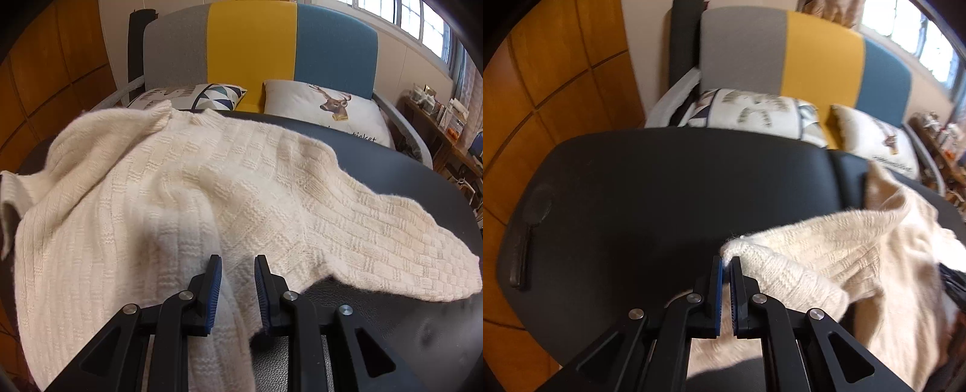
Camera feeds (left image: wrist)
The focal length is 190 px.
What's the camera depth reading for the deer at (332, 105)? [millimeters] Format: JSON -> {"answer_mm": 492}
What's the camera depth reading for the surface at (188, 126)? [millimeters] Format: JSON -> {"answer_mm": 241}
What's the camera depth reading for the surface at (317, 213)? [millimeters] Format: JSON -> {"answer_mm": 175}
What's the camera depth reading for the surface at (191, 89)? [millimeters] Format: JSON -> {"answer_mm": 602}
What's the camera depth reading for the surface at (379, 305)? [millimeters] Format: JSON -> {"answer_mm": 120}
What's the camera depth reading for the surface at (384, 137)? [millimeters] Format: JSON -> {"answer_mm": 458}
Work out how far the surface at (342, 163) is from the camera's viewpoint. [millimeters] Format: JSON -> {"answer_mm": 233}
